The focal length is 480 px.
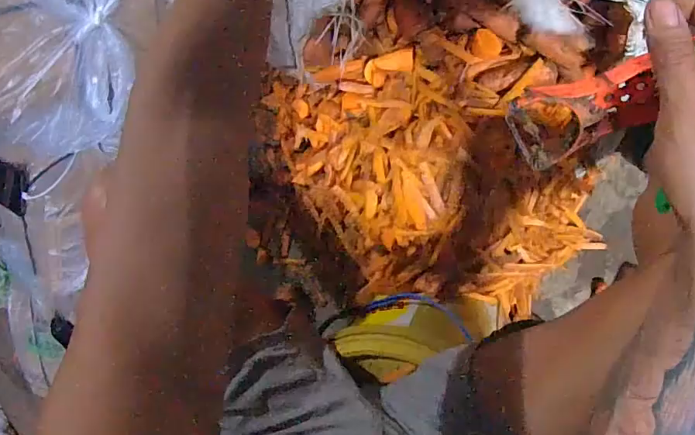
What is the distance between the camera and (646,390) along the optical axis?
0.24 metres

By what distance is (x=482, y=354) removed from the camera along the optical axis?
46.8cm

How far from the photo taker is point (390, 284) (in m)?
0.72

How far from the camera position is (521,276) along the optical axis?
723 mm

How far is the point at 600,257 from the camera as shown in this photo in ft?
2.43

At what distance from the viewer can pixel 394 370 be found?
0.56 metres

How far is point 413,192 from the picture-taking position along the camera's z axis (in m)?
0.58

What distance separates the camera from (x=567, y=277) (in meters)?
0.75
